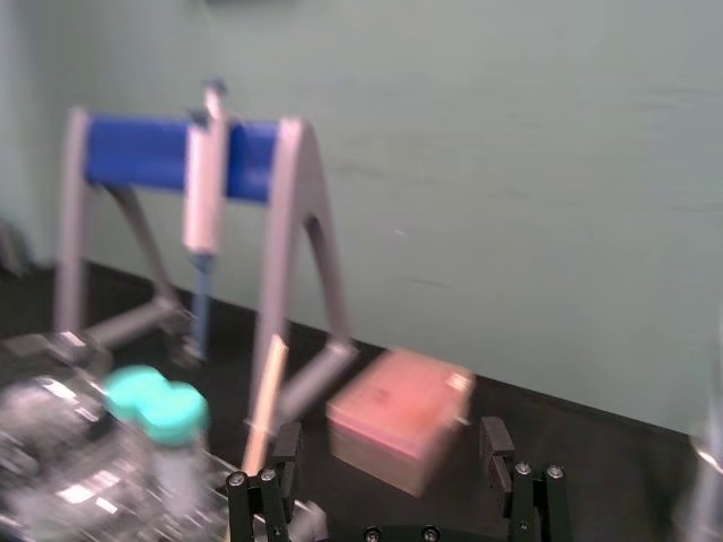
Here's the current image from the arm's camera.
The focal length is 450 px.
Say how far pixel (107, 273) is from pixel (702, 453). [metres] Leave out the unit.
0.840
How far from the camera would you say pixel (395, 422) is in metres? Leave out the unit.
0.351
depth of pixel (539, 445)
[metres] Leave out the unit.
0.403
